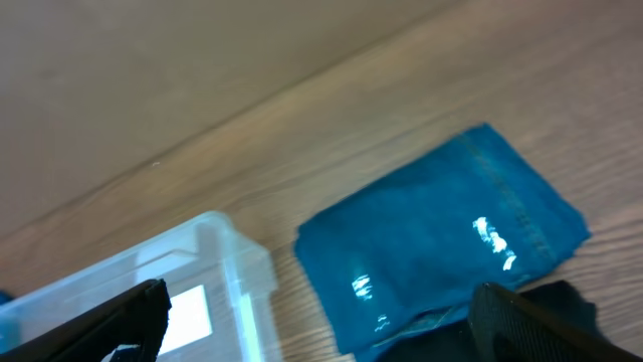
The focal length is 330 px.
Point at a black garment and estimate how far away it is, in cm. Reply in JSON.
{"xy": [568, 301], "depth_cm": 34.1}
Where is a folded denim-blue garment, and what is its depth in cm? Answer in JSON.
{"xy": [432, 241], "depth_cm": 35.1}
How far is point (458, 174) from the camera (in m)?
0.367
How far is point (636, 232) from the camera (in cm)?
34.7
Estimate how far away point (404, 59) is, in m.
0.508
